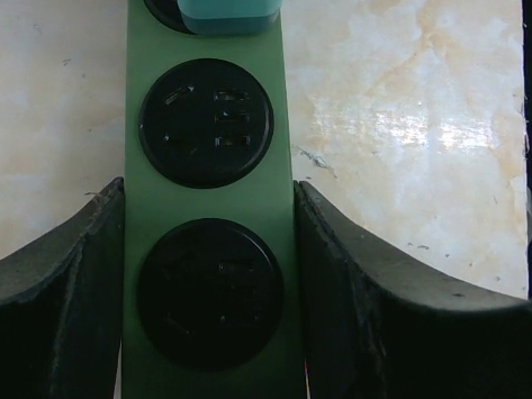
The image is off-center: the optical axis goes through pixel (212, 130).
I'm trying to figure out where the green power strip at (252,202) is compared to the tips of the gripper fingers. Can you give me x, y, z in cm? The axes follow the camera: x right, y down, z forward.
=> (1.0, 0.0, -2.2)
